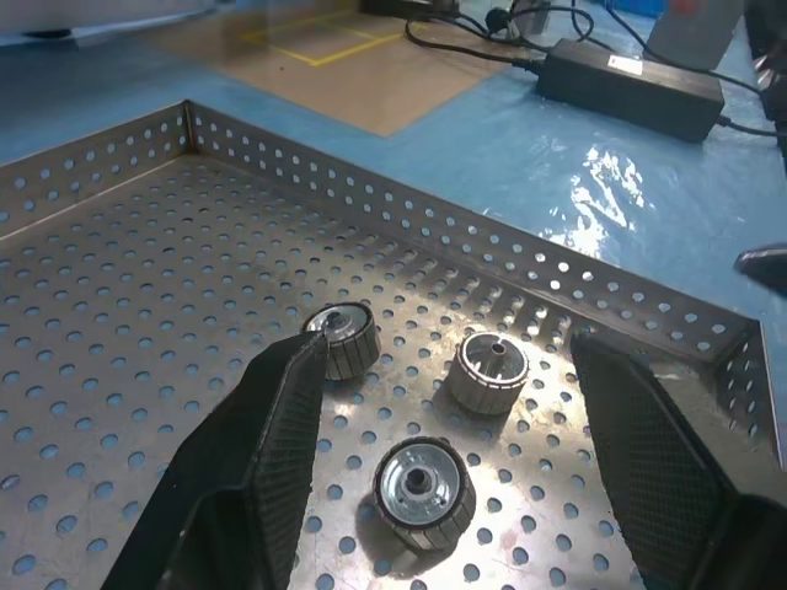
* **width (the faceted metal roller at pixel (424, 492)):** 4 centimeters
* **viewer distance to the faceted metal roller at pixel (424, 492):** 17 centimeters
